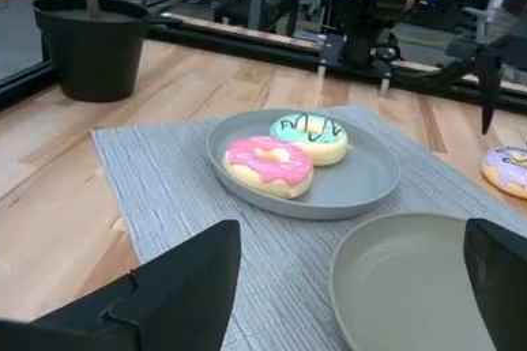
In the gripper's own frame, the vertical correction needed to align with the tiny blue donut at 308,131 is 6.9cm down.
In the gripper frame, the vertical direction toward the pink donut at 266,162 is down.
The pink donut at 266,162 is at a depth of 38.9cm.
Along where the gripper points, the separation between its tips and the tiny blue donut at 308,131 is 34.5cm.
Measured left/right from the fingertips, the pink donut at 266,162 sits 5.5cm to the left.
